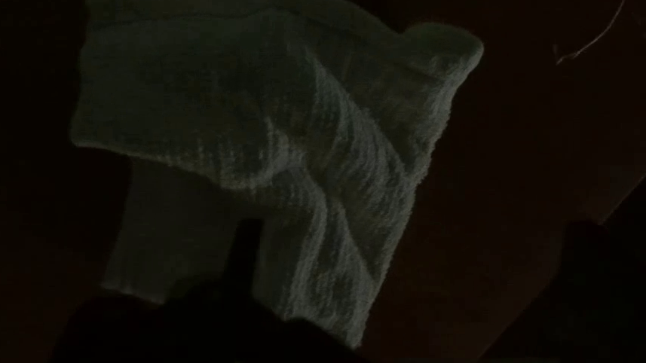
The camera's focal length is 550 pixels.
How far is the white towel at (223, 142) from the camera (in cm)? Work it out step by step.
Physical size ~ 17.7 cm
Opposite edges: (76, 109), (416, 185)
Apparent size = sqrt((416 - 76)**2 + (185 - 109)**2) = 348 px
Depth = focal length * physical size / apparent size = 550 * 17.7 / 348 = 28.0 cm
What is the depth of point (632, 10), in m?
0.317
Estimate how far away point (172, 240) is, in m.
0.293
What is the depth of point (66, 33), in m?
0.263
